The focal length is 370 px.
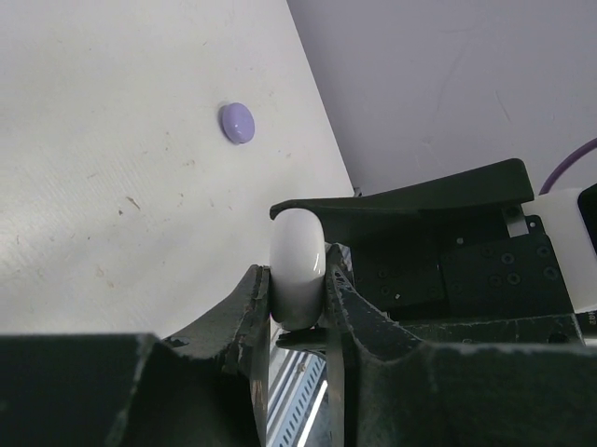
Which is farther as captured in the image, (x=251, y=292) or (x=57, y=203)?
(x=57, y=203)

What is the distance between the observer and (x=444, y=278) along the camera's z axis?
188mm

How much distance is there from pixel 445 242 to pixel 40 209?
0.266 metres

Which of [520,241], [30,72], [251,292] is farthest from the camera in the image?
[30,72]

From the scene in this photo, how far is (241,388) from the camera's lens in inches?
2.48

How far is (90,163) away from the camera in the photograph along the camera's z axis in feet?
0.948

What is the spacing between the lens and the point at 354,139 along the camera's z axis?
763 millimetres

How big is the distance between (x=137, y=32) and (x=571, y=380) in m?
0.415

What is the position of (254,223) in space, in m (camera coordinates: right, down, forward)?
(-0.056, -0.004, 0.464)

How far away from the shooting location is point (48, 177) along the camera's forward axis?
0.261 meters

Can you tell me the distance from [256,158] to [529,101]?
48.7cm

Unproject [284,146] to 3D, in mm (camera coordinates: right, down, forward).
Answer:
(-23, -122, 556)

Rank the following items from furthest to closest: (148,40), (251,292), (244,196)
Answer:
(244,196) > (148,40) > (251,292)

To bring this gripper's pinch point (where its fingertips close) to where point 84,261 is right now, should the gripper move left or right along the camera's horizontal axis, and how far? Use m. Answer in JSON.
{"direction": "left", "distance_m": 0.162}

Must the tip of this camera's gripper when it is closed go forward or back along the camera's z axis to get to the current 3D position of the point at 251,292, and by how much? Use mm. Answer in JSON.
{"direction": "back", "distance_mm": 42}

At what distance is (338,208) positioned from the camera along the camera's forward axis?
0.162m

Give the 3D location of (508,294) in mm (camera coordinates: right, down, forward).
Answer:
(99, 32, 172)

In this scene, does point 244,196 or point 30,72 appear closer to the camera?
point 30,72

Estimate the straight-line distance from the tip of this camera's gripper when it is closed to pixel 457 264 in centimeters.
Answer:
8.9

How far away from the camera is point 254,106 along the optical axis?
0.502 metres

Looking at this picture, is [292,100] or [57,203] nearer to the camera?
[57,203]

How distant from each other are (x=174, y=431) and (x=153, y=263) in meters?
0.308

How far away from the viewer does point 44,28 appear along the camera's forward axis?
27.3 cm

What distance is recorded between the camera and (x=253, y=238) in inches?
18.02

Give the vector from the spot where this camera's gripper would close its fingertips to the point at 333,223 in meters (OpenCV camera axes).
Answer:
(0.017, -0.020, 0.027)

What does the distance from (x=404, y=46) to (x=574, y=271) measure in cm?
59.0

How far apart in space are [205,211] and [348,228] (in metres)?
0.244
